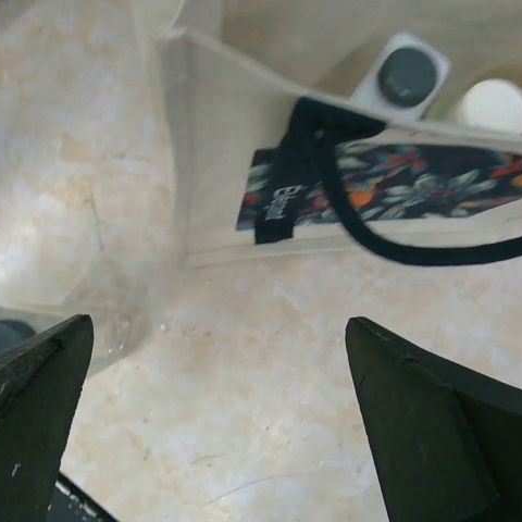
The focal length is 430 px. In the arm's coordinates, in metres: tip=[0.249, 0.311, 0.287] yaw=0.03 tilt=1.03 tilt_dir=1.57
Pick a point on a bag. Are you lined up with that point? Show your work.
Bag: at (280, 154)
Going straight down, the gripper lands at: (209, 328)
Offset right in the picture ≈ 0.037 m
Offset up in the picture ≈ 0.097 m
Picture right, in the arm's axes = (cos(yaw), sin(yaw)) = (cos(0.03), sin(0.03)) = (1.000, 0.030)
Picture up, in the arm's axes = (-sin(yaw), cos(yaw)) = (-0.030, 1.000)
Move = offset right · picture right + offset up · picture up = 0.037 · (1.000, 0.030) + 0.097 · (-0.030, 1.000) = (0.034, 0.098) m
Goal = tip + move = (0.249, 0.311) + (0.034, 0.098) = (0.283, 0.409) m
Length of the move = √(0.034² + 0.098²) = 0.104 m
Lined up (within 0.02 m)? 0.104 ≥ 0.02, so no
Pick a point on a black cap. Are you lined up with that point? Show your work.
Black cap: at (408, 75)
Going straight down, the gripper lands at: (209, 328)
Offset right in the picture ≈ 0.119 m
Offset up in the picture ≈ 0.154 m
Picture right, in the arm's axes = (cos(yaw), sin(yaw)) = (cos(0.03), sin(0.03)) = (1.000, 0.030)
Picture up, in the arm's axes = (-sin(yaw), cos(yaw)) = (-0.030, 1.000)
Move = offset right · picture right + offset up · picture up = 0.119 · (1.000, 0.030) + 0.154 · (-0.030, 1.000) = (0.114, 0.158) m
Goal = tip + move = (0.249, 0.311) + (0.114, 0.158) = (0.363, 0.469) m
Length of the move = √(0.114² + 0.158²) = 0.195 m
Lined up (within 0.02 m)? 0.195 ≥ 0.02, so no
